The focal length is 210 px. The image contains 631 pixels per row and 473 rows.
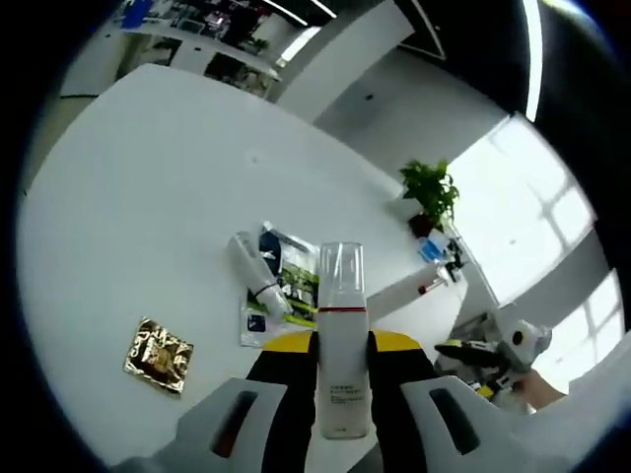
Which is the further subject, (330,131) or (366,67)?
(330,131)

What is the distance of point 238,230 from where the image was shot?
11.45 inches

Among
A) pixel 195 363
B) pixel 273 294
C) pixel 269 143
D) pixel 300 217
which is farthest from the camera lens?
pixel 269 143

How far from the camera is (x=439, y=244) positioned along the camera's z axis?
0.90m

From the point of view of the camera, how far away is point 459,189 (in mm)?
2106

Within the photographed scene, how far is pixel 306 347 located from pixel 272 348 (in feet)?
0.05

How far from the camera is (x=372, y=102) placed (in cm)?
263.5

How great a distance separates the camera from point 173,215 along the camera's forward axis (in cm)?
21.7

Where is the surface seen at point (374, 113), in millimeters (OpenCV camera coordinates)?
(561, -1920, 2648)

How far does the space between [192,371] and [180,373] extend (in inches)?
0.54

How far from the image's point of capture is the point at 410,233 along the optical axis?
100.7 cm

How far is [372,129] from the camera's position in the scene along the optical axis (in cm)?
270.5

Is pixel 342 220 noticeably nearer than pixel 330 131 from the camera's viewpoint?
Yes

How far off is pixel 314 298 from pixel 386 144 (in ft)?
9.25

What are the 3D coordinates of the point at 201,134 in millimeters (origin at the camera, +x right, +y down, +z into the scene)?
(-296, -238, 342)

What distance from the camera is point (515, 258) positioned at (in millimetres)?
1697

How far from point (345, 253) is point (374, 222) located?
0.60 meters

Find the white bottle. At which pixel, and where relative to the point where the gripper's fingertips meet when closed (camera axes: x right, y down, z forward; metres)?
(342, 379), offset (0.006, 0.022, -0.031)

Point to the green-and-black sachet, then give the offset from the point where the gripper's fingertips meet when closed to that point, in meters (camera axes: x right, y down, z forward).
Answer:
(297, 281), offset (-0.057, 0.008, 0.188)
